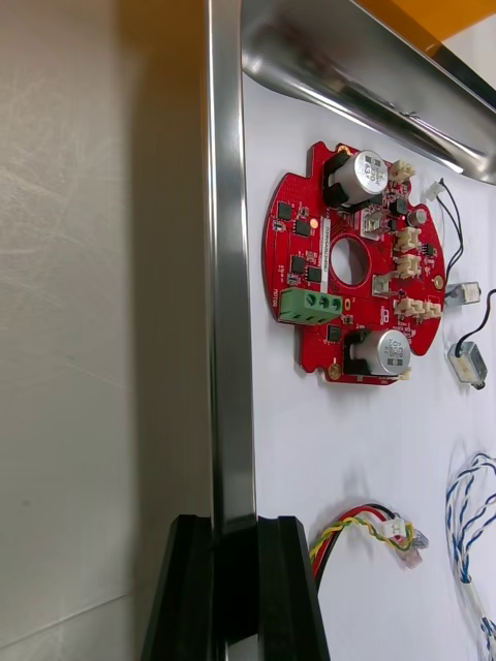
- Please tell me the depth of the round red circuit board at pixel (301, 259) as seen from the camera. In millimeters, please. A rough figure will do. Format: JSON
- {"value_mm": 147}
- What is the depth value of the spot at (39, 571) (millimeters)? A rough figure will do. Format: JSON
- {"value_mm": 97}
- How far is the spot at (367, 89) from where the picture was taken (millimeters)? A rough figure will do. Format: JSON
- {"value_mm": 169}
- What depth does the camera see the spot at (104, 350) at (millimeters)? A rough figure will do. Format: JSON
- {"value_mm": 110}
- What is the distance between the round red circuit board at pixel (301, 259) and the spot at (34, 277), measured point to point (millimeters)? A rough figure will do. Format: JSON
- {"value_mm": 87}
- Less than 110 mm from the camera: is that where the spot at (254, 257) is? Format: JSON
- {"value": false}
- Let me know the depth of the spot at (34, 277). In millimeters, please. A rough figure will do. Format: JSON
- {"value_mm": 101}
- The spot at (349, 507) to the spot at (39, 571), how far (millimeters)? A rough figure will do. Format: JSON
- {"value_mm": 114}
